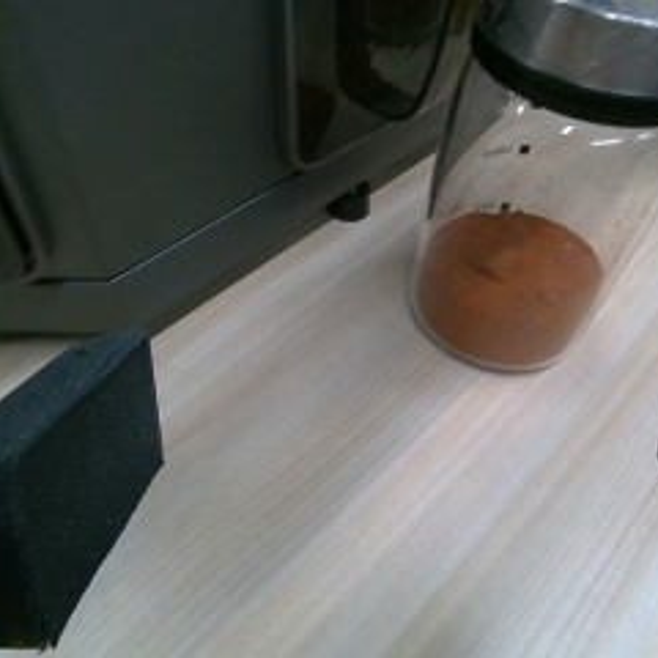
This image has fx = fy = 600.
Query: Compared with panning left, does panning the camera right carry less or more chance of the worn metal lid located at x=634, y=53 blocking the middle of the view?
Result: More
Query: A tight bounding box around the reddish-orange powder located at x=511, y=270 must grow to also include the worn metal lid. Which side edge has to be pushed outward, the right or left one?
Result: Right
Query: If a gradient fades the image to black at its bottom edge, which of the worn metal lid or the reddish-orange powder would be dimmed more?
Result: The reddish-orange powder
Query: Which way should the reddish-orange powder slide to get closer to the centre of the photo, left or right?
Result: Left
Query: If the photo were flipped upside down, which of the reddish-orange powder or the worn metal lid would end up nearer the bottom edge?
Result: The worn metal lid
